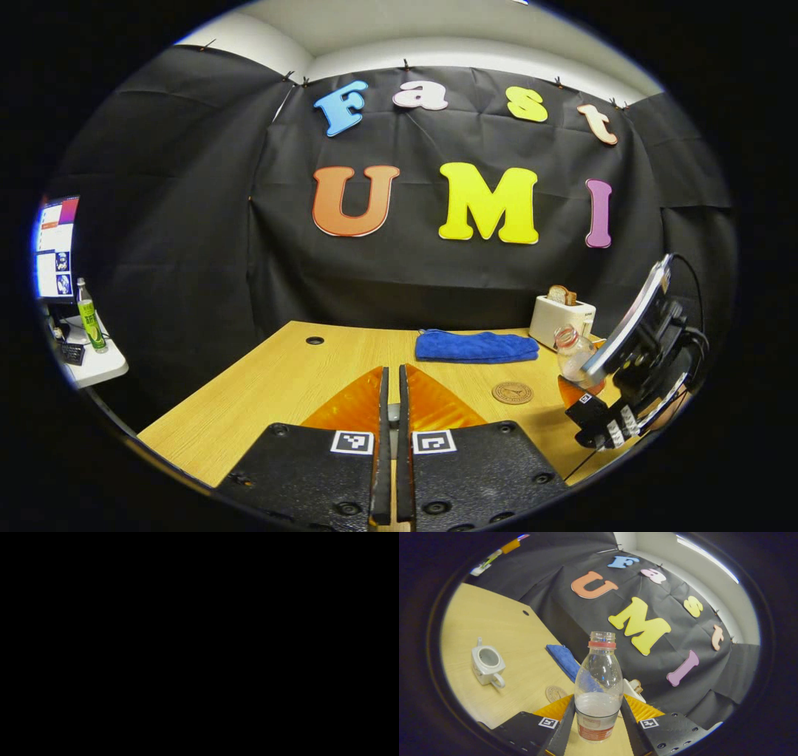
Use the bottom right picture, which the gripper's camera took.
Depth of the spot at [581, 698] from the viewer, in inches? 4.0 inches.
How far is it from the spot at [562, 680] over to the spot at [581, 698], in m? 0.304 metres.
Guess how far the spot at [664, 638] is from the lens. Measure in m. 0.629 metres.
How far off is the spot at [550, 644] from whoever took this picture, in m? 0.573 metres.
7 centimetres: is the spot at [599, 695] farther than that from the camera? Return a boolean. True
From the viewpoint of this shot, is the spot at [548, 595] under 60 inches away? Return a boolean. True
